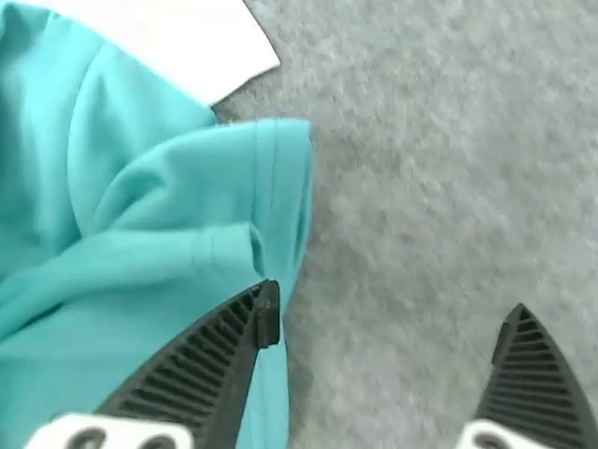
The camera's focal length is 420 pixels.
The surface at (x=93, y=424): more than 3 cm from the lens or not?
Yep
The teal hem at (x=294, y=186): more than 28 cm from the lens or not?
Nope
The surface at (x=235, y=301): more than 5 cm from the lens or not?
Yep
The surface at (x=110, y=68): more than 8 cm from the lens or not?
Yep
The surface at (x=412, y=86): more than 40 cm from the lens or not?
Nope
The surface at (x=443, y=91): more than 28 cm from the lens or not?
Nope
